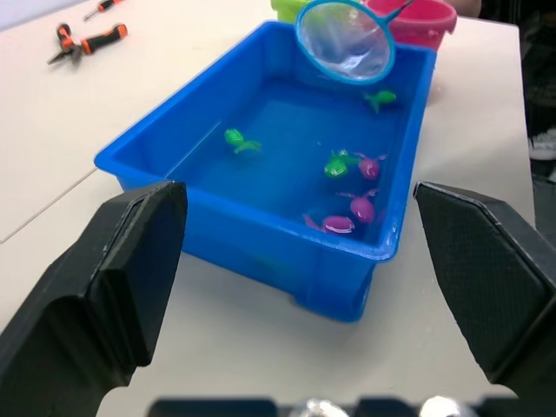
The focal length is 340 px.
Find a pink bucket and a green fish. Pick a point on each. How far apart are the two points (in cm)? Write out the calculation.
Pink bucket: at (421, 25), depth ≈ 37.4 cm
Green fish: at (383, 97), depth ≈ 37.4 cm
Difference across the image ≈ 9.2 cm
Depth difference = 37.4 - 37.4 = 0.0 cm
Total distance = √(difference across the image² + depth difference²) = √(9.2² + 0.0²) = 9.2 cm
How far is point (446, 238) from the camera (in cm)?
8.3
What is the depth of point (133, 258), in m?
0.06
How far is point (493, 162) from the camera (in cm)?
35.5
